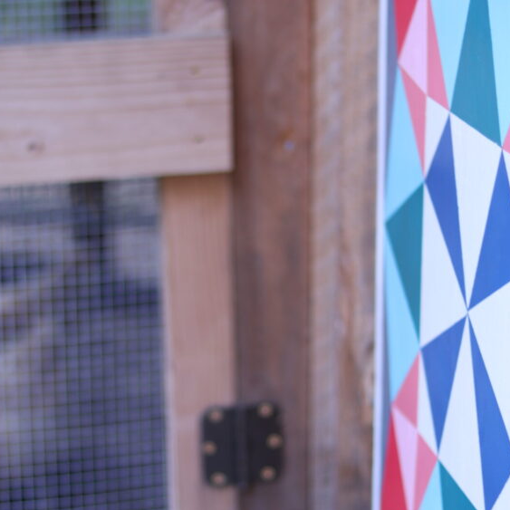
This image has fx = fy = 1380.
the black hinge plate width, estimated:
0.09 m
